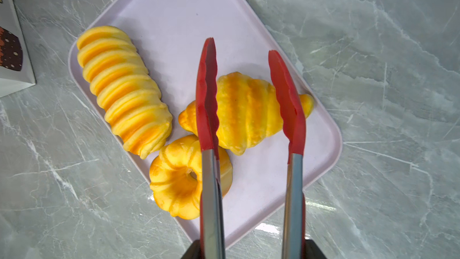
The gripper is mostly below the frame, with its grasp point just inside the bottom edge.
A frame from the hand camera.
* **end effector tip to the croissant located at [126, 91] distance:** 20.6 cm
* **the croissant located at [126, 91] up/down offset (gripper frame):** up: 3.8 cm
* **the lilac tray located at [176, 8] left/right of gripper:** left
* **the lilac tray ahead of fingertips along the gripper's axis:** 21.9 cm
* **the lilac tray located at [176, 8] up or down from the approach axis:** up
